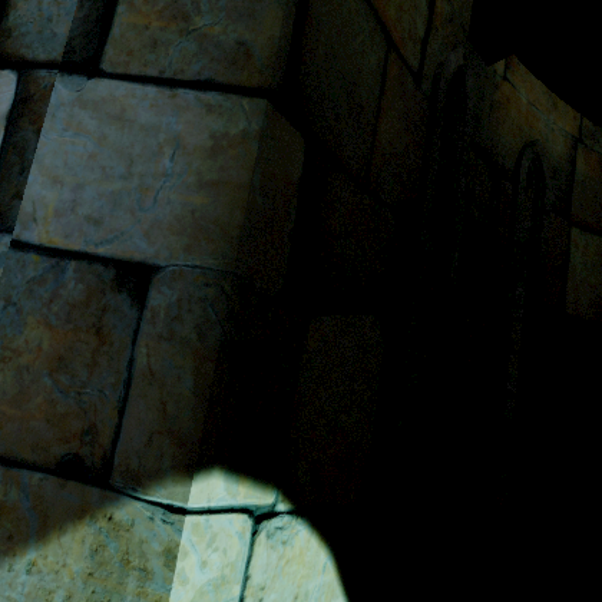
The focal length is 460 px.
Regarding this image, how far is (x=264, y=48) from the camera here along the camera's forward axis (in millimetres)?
1442

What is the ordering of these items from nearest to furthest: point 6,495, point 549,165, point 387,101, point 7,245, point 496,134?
point 6,495
point 7,245
point 387,101
point 496,134
point 549,165

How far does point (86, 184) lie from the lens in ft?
4.44

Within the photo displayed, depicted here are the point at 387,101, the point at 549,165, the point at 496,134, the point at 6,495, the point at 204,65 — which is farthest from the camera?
the point at 549,165

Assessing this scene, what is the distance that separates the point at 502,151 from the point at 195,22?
205 centimetres

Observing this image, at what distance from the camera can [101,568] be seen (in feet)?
3.44

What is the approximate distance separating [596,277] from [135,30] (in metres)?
3.15

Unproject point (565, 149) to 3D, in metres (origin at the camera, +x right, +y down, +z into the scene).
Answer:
(1.77, -0.99, 3.30)

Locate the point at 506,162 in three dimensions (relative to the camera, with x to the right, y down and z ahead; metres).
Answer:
(1.21, -0.80, 2.89)

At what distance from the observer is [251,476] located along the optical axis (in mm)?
1267

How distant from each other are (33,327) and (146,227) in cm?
42

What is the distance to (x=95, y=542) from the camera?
42.0 inches

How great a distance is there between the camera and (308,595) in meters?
1.46

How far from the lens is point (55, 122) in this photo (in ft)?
4.66

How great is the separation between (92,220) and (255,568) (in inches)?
43.9

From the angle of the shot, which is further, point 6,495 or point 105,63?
point 105,63

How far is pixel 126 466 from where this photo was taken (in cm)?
112

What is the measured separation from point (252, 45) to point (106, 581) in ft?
5.02

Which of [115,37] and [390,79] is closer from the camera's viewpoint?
[115,37]

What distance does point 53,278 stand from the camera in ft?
4.19

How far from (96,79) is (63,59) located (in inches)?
5.5

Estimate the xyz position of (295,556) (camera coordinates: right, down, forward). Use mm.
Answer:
(-19, 842, 1416)

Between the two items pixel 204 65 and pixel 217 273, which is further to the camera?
pixel 204 65
